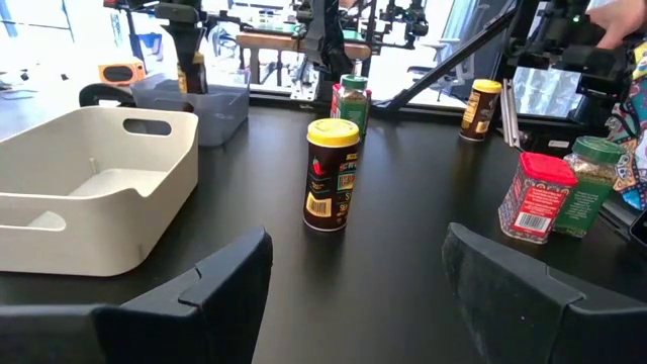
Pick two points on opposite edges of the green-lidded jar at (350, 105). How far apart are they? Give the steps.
Actual size ≈ 5.6 cm
Edges: (337, 102), (368, 109)
Size in the image = √((368 − 337)² + (109 − 102)²) = 32 px
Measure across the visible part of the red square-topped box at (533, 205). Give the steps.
Actual size ≈ 9.6 cm
Edges: (520, 238), (553, 157)
Size in the image = √((553 − 520)² + (238 − 157)²) = 87 px
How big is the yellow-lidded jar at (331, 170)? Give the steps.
Actual size ≈ 12.3 cm
Edges: (328, 231), (334, 118)
Size in the image = √((334 − 328)² + (231 − 118)²) = 113 px
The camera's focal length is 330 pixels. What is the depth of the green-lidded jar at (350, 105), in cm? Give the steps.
Distance = focal length × actual size ÷ size in the image = 330 × 5.6 ÷ 32 = 57.7 cm
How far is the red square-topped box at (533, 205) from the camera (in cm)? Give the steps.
Distance = focal length × actual size ÷ size in the image = 330 × 9.6 ÷ 87 = 36.4 cm
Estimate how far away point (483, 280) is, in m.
0.083
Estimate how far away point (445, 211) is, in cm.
43.3
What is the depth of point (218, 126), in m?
0.504
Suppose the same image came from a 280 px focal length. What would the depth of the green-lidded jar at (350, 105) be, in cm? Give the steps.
Distance = focal length × actual size ÷ size in the image = 280 × 5.6 ÷ 32 = 49.0 cm
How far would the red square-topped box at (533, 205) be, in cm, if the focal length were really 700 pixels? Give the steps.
Distance = focal length × actual size ÷ size in the image = 700 × 9.6 ÷ 87 = 77.2 cm
